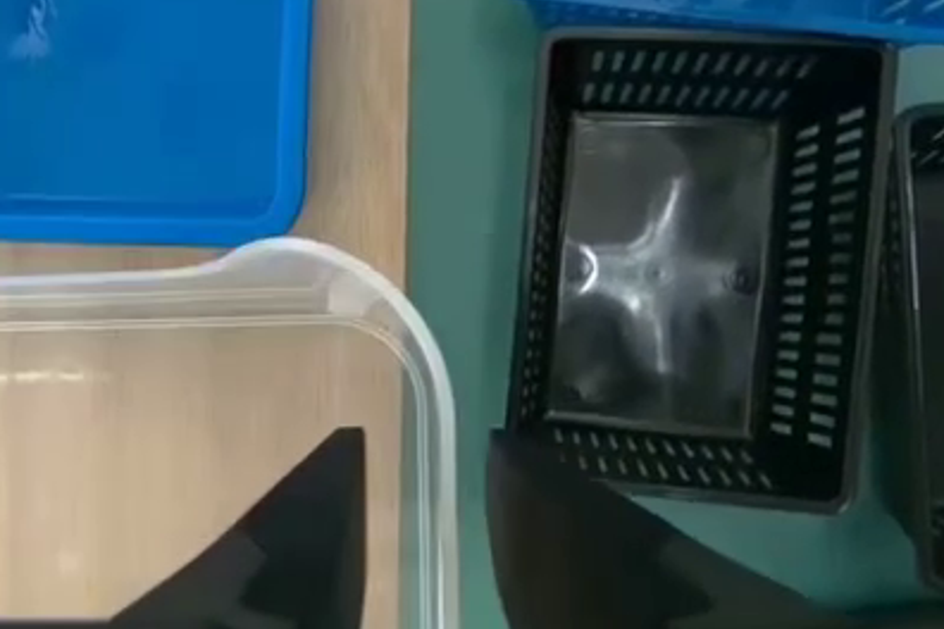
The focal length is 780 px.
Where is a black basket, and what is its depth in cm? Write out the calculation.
Location: (797, 84)
Endpoints: (678, 496), (721, 34)
Apparent span = sqrt((721 - 678)^2 + (496 - 34)^2) = 464 px
True span ≈ 16.0 cm
Depth = focal length * true span / apparent span = 780 * 16.0 / 464 = 26.9 cm
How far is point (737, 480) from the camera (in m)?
0.276
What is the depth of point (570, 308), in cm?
31.5
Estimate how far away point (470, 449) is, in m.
0.324
